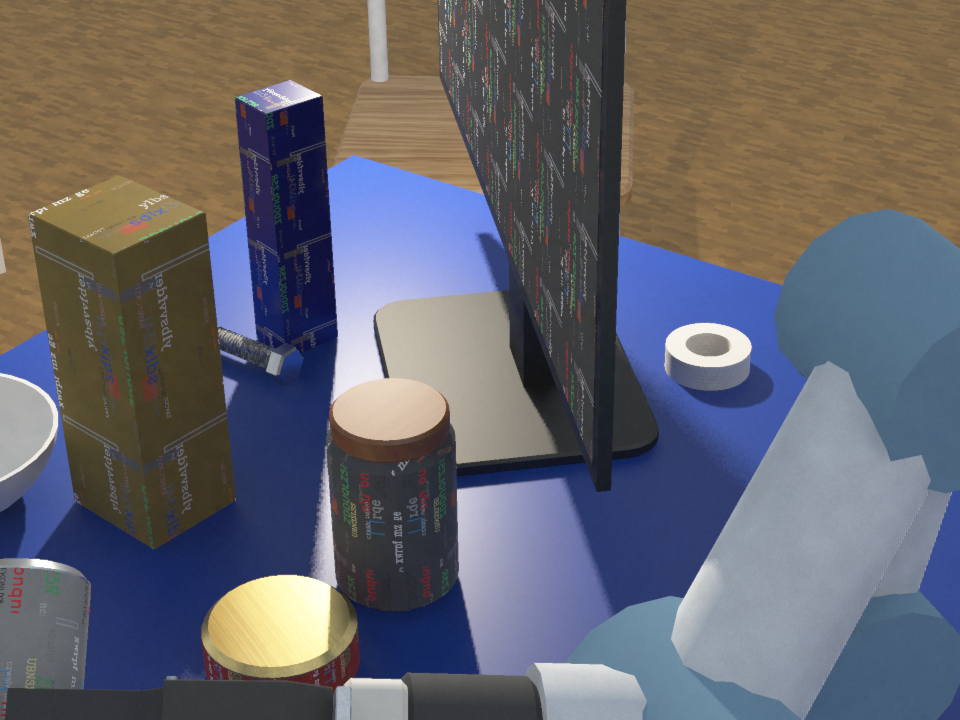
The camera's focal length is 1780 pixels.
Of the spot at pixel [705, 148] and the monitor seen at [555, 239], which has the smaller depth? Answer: monitor seen at [555, 239]
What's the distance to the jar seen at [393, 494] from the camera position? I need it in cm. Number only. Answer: 97.9
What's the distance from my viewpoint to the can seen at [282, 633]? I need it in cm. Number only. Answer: 96.1
